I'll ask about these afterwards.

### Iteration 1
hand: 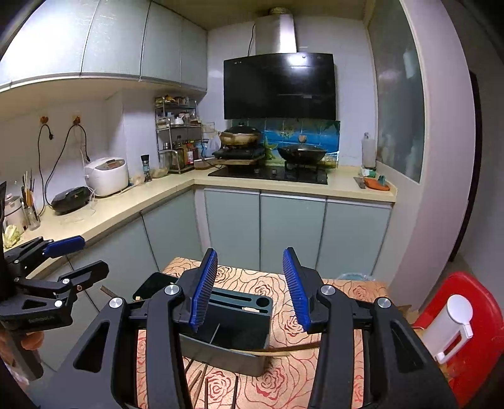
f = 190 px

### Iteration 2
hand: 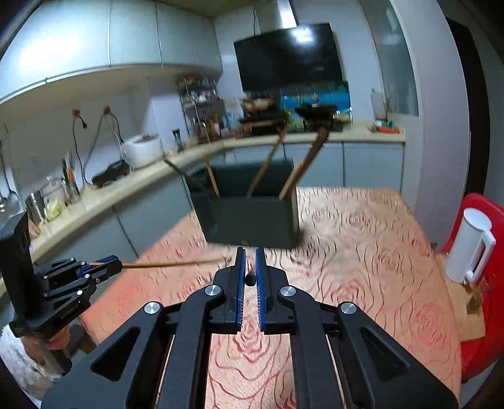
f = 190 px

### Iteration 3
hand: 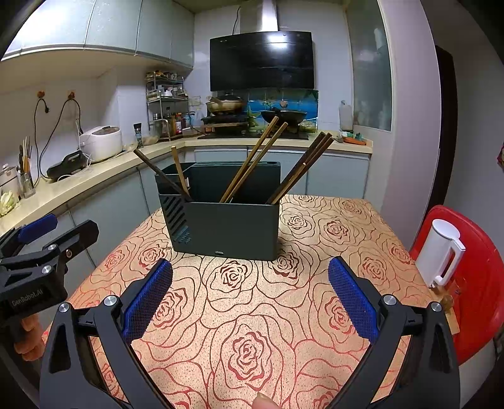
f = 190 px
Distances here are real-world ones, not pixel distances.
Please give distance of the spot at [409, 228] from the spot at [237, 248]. 40.5 inches or so.
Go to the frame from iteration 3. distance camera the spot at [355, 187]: I'd say 42.3 inches.
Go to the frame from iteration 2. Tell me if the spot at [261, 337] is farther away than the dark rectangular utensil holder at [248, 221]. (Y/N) N
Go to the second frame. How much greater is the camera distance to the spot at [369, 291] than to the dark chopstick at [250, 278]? I'd say 5.3 inches.
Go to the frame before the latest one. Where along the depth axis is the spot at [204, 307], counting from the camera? Roughly 2.7 inches.
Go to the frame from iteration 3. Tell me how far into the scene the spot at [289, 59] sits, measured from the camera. Around 45.7 inches.
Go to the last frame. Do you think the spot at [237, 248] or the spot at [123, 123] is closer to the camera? The spot at [237, 248] is nearer the lens.
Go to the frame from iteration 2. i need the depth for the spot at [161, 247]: 18.0 inches or so.
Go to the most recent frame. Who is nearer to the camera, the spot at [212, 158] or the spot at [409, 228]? That's the spot at [409, 228].
